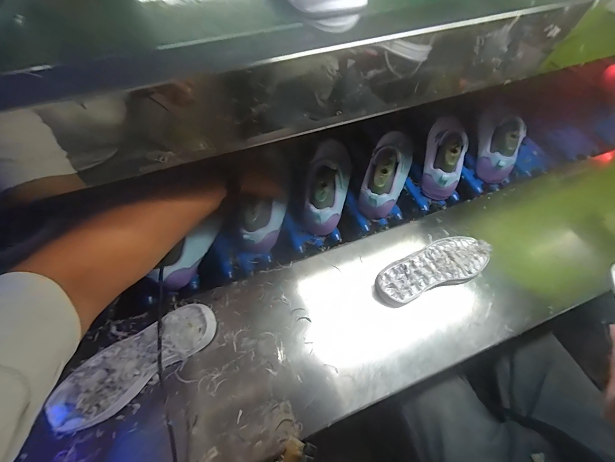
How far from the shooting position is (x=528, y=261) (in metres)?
0.95

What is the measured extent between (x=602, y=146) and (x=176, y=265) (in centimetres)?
106.8

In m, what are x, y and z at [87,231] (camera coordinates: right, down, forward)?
(-0.210, 0.000, 0.281)

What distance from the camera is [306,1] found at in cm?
27.0

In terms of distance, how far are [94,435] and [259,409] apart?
215mm

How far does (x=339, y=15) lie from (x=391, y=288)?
0.38 metres

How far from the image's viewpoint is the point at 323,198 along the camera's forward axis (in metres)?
0.51

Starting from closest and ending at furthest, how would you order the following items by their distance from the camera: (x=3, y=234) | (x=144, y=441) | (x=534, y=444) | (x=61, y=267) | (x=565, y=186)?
(x=61, y=267) < (x=144, y=441) < (x=534, y=444) < (x=3, y=234) < (x=565, y=186)

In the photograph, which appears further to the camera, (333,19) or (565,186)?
(565,186)

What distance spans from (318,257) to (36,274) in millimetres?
370

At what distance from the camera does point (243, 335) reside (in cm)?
44.9

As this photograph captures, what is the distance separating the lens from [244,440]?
383 millimetres

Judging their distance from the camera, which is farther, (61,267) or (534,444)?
(534,444)

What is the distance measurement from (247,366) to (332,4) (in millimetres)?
449

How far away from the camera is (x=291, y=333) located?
0.45m

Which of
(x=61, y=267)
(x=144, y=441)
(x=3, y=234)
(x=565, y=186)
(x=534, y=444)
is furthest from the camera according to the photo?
(x=565, y=186)

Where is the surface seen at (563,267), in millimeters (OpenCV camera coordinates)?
(738, 105, 848)

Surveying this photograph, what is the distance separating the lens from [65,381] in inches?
15.43

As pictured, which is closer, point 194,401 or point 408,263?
point 194,401

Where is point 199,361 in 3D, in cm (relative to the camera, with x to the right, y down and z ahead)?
(-15.8, 19.0, 43.0)

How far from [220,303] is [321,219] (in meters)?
0.22

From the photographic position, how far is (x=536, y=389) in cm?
57.6

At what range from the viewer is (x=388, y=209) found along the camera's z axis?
1.896 ft
